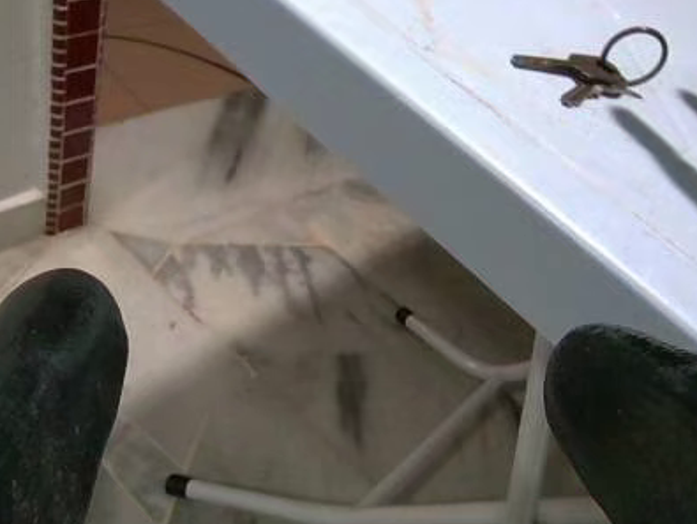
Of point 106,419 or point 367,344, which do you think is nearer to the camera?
point 106,419

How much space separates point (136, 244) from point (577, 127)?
91.1 cm

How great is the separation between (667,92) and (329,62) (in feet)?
0.55

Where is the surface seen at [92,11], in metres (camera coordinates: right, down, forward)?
(-0.310, -0.303, 0.859)

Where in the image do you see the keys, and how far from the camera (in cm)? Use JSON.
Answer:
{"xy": [597, 64], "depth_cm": 33.1}

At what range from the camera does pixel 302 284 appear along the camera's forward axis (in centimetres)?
116.0

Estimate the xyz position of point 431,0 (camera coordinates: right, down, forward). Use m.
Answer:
(0.036, -0.116, 0.326)

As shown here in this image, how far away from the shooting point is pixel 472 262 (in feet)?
0.89

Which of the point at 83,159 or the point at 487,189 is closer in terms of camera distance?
the point at 487,189

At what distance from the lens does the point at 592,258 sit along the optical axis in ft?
0.80

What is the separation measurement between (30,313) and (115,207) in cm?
110.7

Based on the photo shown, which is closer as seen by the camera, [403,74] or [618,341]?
[618,341]

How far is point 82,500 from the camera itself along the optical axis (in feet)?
0.27

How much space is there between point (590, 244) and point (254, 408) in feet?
2.59

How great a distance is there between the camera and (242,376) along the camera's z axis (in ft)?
3.30

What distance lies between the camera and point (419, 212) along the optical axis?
280 millimetres

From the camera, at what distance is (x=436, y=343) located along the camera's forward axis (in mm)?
1125

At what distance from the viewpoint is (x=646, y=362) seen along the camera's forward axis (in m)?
0.09
